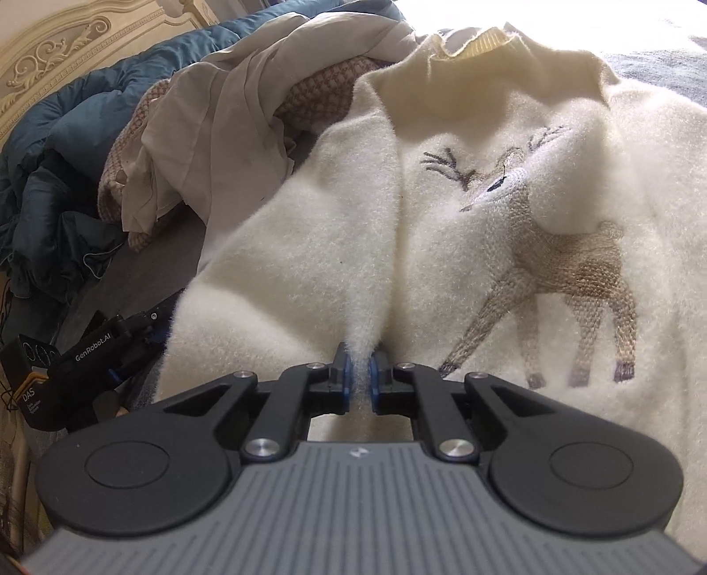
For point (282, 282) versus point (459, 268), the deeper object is point (282, 282).
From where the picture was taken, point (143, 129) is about 39.6 cm away.
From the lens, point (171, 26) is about 104.8 cm away.
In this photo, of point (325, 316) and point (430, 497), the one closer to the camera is point (430, 497).
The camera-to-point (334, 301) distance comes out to 16.3 cm.
